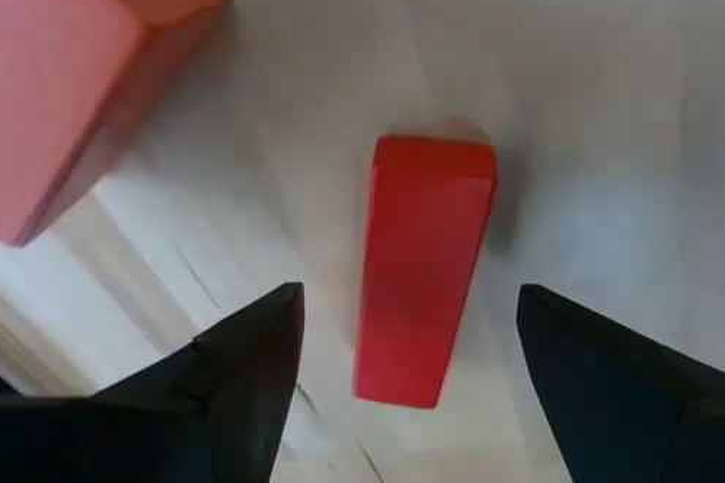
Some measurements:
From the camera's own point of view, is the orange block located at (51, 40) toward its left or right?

left

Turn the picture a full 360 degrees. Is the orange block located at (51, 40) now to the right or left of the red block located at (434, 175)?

left

